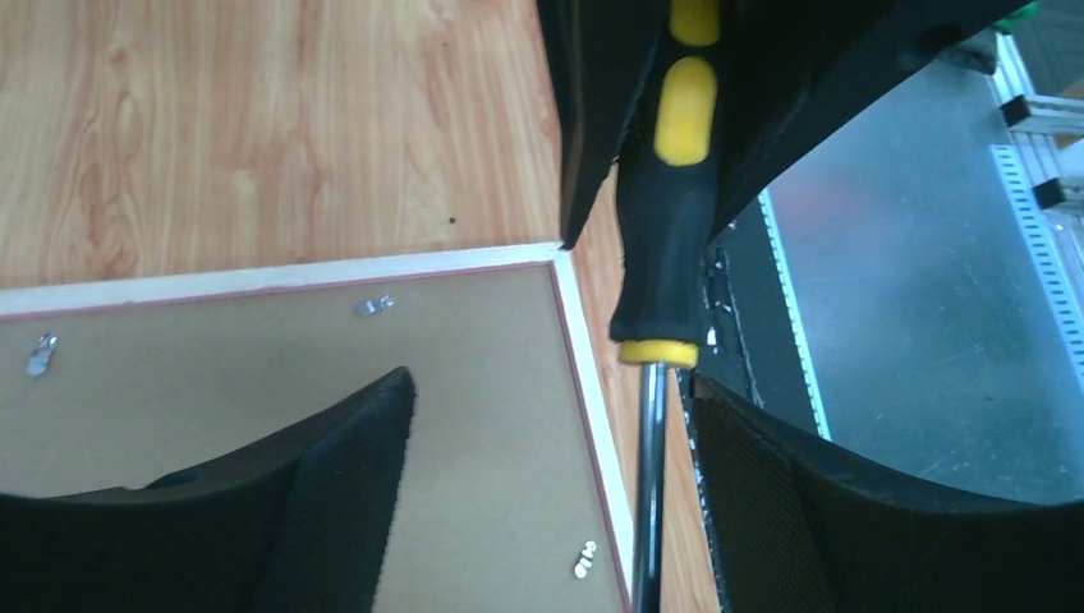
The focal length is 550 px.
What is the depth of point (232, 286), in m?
0.33
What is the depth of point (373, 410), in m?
0.12
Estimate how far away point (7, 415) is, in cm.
28.1
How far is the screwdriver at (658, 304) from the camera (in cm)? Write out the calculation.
Actual size: about 1.7 cm
Opposite edges: (617, 303), (700, 307)
Size in pixels = sqrt((700 - 617)^2 + (307 - 303)^2) = 83 px
Depth = focal length * actual size / size in pixels = 550 * 1.7 / 83 = 11.3 cm
